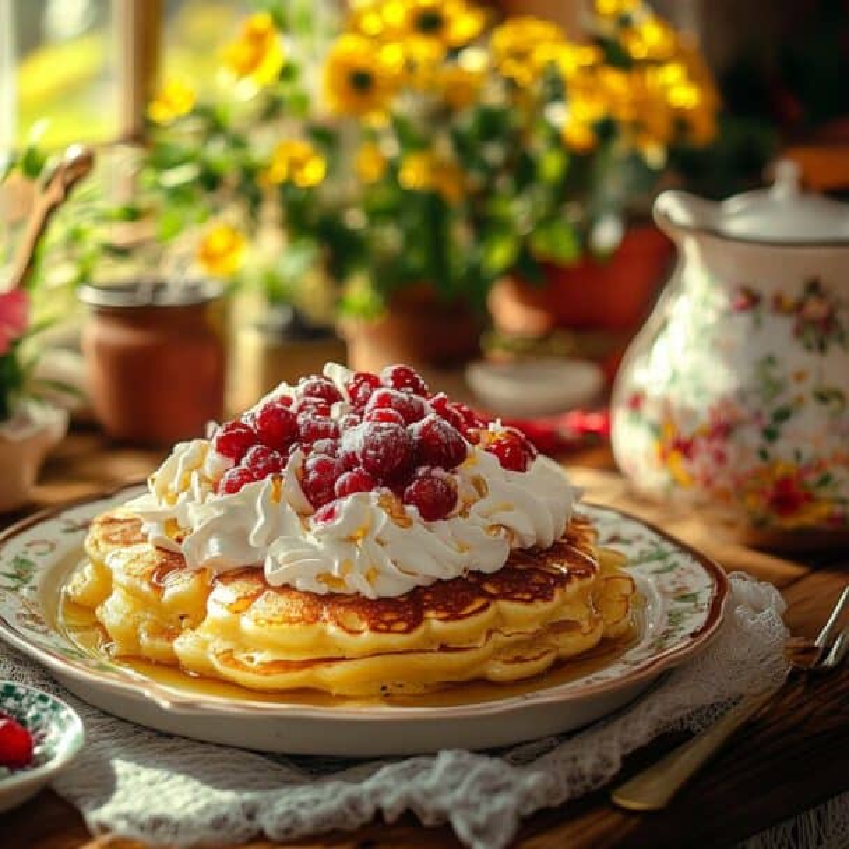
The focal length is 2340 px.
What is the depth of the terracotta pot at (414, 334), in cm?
136.5
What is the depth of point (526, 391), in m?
1.296
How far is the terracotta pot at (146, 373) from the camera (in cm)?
119.2
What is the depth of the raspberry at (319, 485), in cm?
86.8
